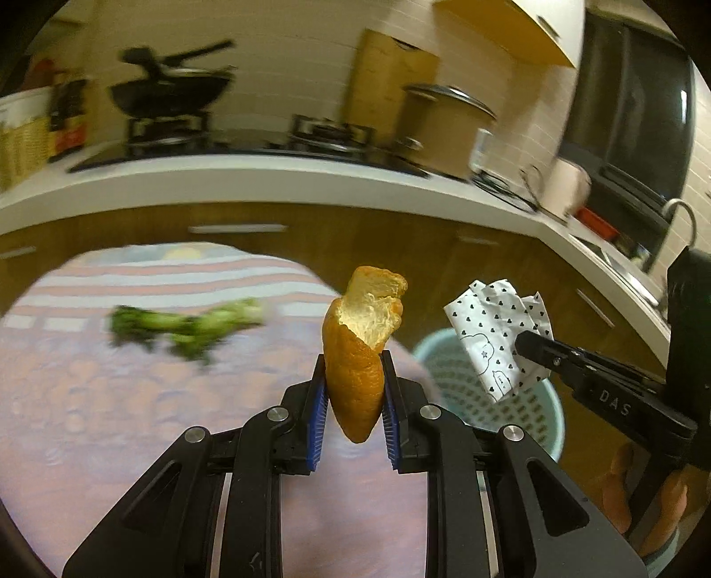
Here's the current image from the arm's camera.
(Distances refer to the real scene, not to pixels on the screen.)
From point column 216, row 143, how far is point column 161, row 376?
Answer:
39.2 cm
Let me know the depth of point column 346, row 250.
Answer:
47.8 cm
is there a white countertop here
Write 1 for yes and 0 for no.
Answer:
1
